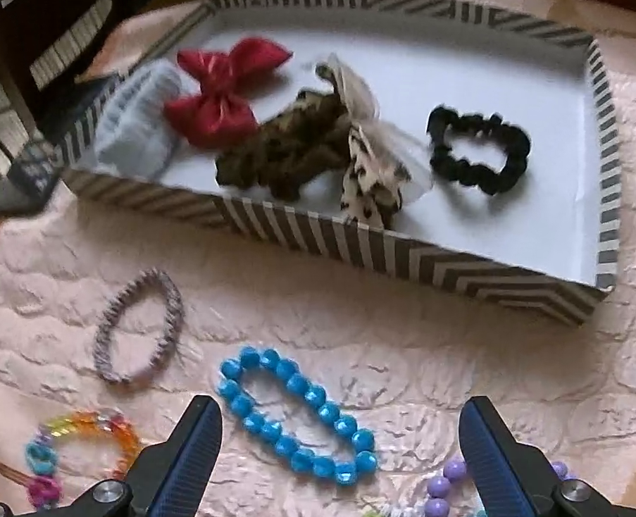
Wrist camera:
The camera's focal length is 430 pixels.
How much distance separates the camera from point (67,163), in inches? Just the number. 10.1
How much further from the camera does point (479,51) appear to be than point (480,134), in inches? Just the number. 1.7
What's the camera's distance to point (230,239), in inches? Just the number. 9.0
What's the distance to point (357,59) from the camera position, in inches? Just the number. 11.7
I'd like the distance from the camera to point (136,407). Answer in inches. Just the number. 7.3
